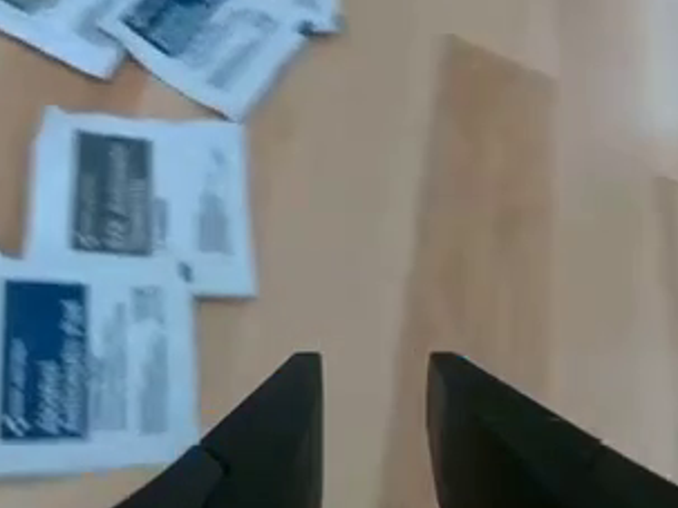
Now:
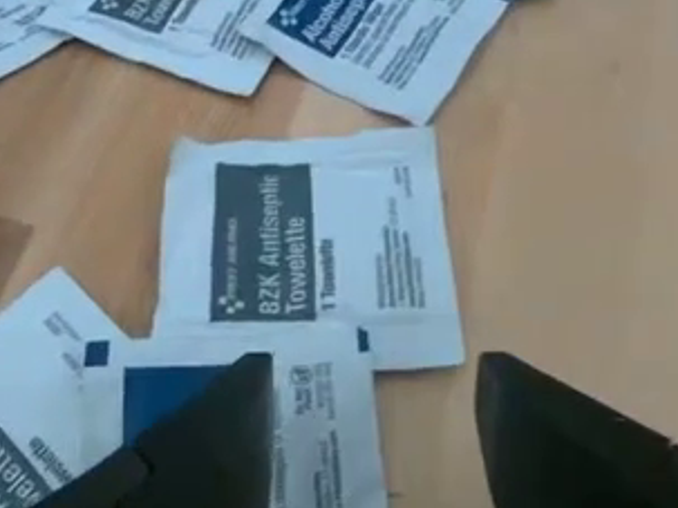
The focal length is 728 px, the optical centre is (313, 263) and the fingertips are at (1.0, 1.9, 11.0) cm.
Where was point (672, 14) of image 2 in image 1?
[416, 65]
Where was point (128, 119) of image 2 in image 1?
[0, 83]
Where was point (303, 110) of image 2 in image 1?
[146, 97]
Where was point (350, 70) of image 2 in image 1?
[185, 70]
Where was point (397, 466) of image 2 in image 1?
[204, 360]
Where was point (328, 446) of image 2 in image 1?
[159, 344]
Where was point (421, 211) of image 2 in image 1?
[231, 185]
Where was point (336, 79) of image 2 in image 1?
[174, 76]
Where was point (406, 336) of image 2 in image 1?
[216, 273]
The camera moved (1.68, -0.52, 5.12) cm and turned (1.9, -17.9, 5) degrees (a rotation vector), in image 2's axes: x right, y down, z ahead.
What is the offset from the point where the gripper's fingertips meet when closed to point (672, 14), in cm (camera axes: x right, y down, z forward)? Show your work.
Match in image 1: (416, 65)
Lens distortion: small
With the camera's turn undone = (416, 65) rotated by (-1.9, 17.9, -5) degrees = (646, 54)
Disparity in y = 54 - 14 = 40 px
Pixels from centre = 54 - 263 = -209 px
Depth = (focal length * move down - pixels from centre * move ahead) / disparity = (728 * (-0.52) - (-209) * 5.12) / 40 = (-378.56 - (-1070.08)) / 40 = 691.52 / 40 = 17.3 cm
Right of the camera = (x - centre x) * depth / focal length = (672 - 313) * 17.3 / 728 = 8.5 cm
Down from the camera = (y - centre y) * depth / focal length = (14 - 263) * 17.3 / 728 = -5.9 cm
From the fingertips = (right, down, depth) - fingertips = (8.5, -5.9, 17.3) - (1.0, 1.9, 11.0) = (7.5, -7.8, 6.3) cm
Between the fingers? no
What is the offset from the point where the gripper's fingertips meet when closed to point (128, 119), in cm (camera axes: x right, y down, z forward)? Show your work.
Match in image 1: (0, 83)
Lens distortion: small
With the camera's turn undone = (0, 83) rotated by (-1.9, 17.9, -5) degrees = (234, 138)
Disparity in x = 234 - 128 = 106 px
Pixels from centre = 234 - 313 = -79 px
Depth = (focal length * move right - pixels from centre * move ahead) / disparity = (728 * 1.68 - (-79) * 5.12) / 106 = (1223.04 - (-404.48)) / 106 = 1627.52 / 106 = 15.4 cm
Right of the camera = (x - centre x) * depth / focal length = (128 - 313) * 15.4 / 728 = -3.9 cm
Down from the camera = (y - centre y) * depth / focal length = (119 - 263) * 15.4 / 728 = -3.0 cm
From the fingertips = (right, down, depth) - fingertips = (-3.9, -3.0, 15.4) - (1.0, 1.9, 11.0) = (-4.9, -4.9, 4.4) cm
Between the fingers? no
